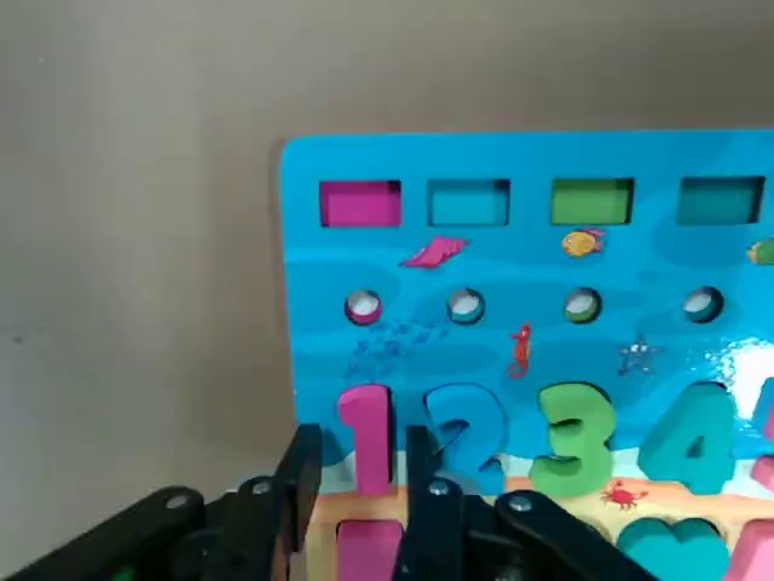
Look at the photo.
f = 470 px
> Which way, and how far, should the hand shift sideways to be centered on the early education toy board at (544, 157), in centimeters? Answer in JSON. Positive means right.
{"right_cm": 5.7}
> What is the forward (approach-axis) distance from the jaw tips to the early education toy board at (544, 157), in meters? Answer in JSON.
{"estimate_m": 0.005}
